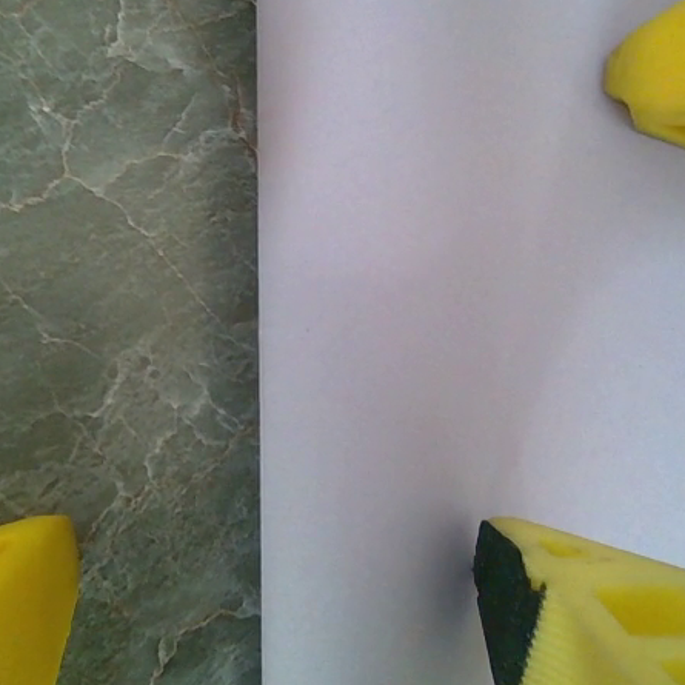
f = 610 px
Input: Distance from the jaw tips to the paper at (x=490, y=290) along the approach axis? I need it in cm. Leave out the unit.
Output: 4.0
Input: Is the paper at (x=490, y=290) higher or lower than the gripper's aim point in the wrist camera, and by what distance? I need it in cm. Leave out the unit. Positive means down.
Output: -2.8
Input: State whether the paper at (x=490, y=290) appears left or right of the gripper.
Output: right
